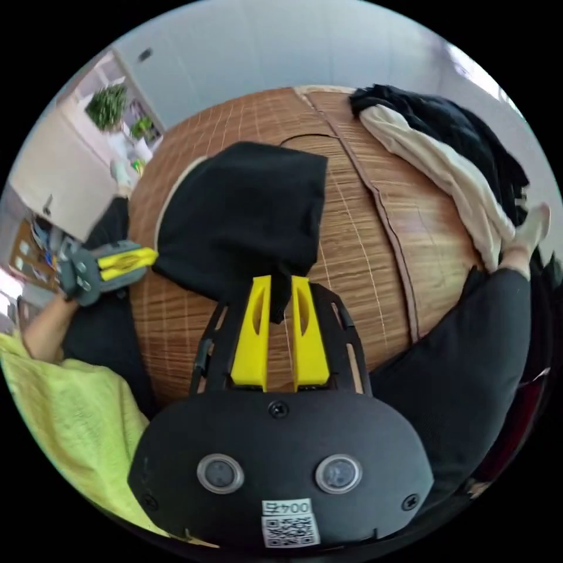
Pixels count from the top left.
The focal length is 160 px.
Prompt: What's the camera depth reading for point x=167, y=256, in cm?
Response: 29 cm

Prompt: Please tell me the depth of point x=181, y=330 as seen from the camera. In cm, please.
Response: 27 cm

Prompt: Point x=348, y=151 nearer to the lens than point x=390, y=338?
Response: No

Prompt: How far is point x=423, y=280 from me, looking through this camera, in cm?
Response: 21 cm

